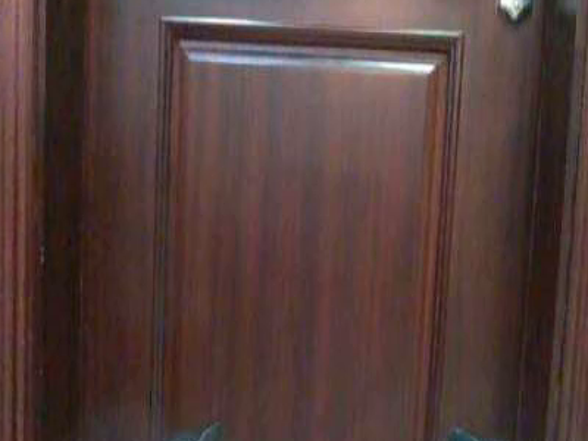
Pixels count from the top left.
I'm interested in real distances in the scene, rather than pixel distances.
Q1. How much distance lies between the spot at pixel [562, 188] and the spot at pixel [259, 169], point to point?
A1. 41.1cm.

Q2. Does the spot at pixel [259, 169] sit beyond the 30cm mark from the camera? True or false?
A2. True.

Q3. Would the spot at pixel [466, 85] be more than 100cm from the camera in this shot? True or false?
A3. False.

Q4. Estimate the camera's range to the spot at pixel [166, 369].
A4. 72.5cm.

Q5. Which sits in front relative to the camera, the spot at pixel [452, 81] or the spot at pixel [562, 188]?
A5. The spot at pixel [562, 188].

